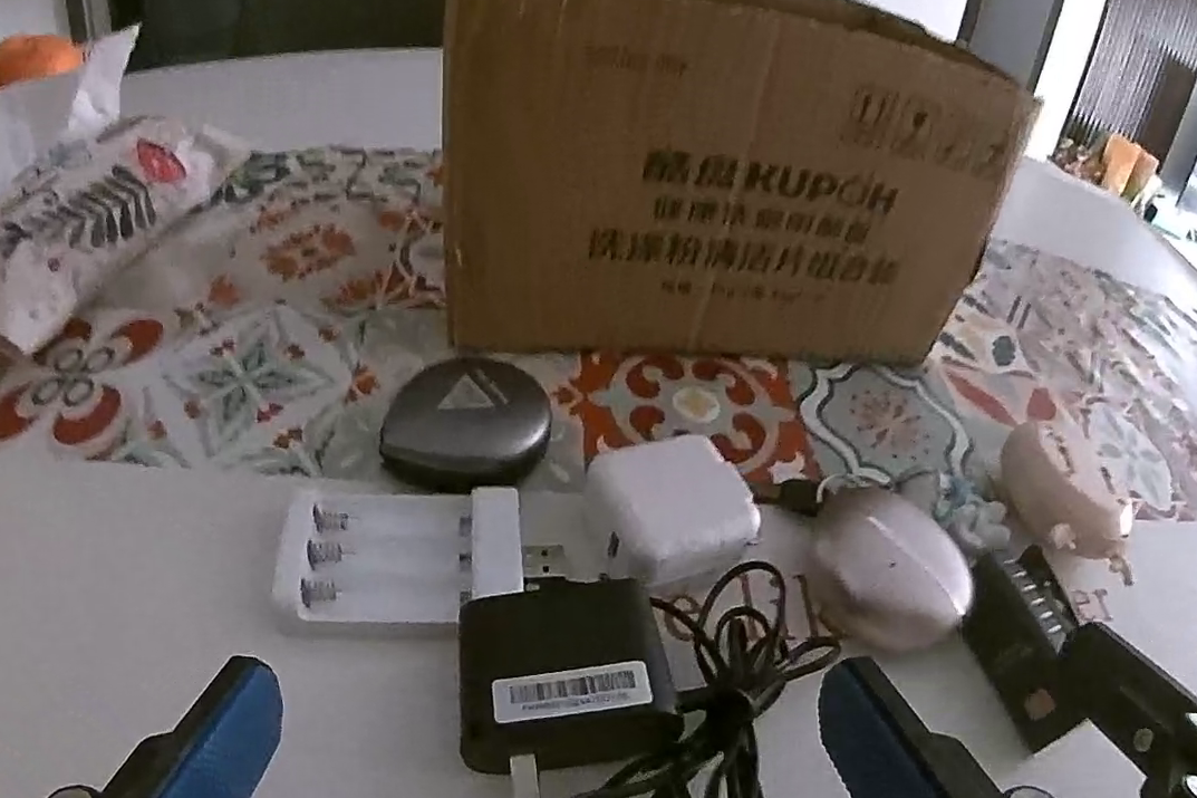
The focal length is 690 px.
Would recording the width of the brown cardboard box located at column 691, row 159 in place of the width of the white cube-shaped plug underestimate or overestimate the true width of the white cube-shaped plug?
Answer: overestimate
Would a photo of the brown cardboard box located at column 691, row 159 taken from the same distance as one of the white cube-shaped plug show it larger?
Answer: yes
